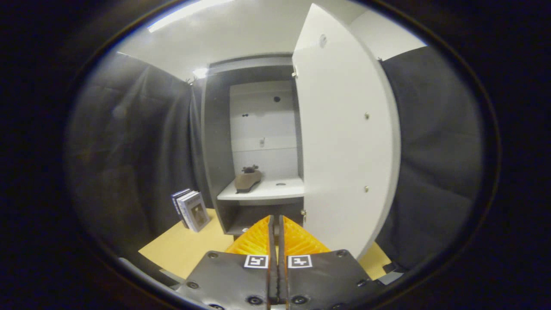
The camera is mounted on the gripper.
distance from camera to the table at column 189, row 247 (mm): 471
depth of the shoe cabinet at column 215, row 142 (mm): 517
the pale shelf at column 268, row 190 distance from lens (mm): 544
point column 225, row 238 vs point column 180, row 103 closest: point column 225, row 238
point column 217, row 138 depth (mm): 539
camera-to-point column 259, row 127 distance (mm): 726
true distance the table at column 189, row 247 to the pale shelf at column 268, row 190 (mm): 567
